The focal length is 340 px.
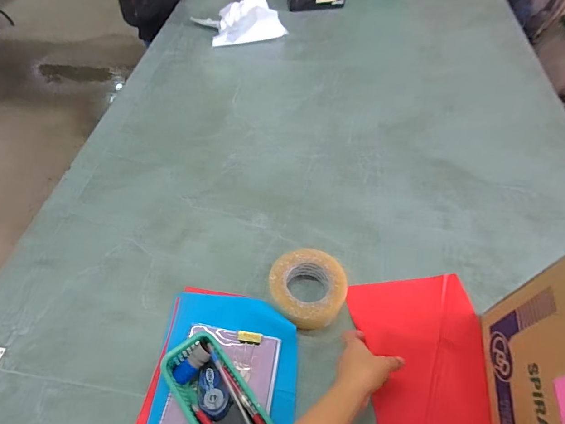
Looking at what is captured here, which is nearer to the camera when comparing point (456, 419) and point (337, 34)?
point (456, 419)

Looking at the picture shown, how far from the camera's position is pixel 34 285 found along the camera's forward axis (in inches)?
24.07

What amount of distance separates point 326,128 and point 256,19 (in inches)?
22.87

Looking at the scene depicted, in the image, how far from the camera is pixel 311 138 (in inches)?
36.06

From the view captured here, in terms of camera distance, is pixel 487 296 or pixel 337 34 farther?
pixel 337 34

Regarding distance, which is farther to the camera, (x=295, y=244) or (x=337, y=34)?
(x=337, y=34)

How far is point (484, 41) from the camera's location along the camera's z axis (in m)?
1.261

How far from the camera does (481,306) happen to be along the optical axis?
62.1 centimetres

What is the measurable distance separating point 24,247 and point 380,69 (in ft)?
3.466

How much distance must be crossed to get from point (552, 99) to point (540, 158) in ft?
0.977

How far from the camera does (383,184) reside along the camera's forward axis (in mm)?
816

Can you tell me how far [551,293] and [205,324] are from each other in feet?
1.622

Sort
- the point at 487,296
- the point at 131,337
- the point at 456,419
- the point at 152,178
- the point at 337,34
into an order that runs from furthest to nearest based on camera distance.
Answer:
the point at 337,34 > the point at 152,178 > the point at 487,296 > the point at 131,337 > the point at 456,419

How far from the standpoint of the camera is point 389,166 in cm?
84.8

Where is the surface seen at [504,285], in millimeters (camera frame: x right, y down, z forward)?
(403, 137, 653)

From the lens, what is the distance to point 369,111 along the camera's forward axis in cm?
97.3

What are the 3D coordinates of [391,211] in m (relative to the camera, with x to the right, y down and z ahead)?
(0.234, 0.000, 0.769)

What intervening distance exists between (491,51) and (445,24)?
0.247m

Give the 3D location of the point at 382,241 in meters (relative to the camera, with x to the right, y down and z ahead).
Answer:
(0.202, 0.062, 0.716)

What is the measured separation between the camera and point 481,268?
67.9cm

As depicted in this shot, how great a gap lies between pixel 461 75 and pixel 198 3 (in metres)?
1.029

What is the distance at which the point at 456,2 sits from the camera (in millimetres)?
1456

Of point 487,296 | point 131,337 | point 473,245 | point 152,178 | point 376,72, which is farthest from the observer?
point 376,72
